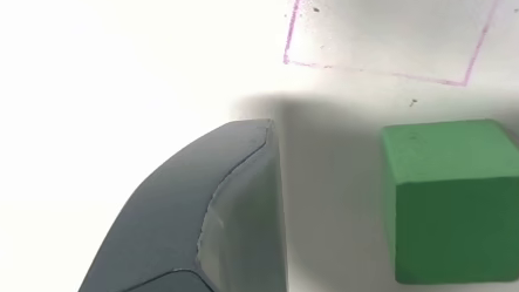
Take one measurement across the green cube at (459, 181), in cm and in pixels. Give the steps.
True size ~ 5.4 cm
Edge pixels: (459, 122), (461, 282)
Size in pixels = sqrt((461 - 459)**2 + (282 - 122)**2) = 160 px
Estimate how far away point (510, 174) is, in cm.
13.0
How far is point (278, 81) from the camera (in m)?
0.163
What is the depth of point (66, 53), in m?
0.166
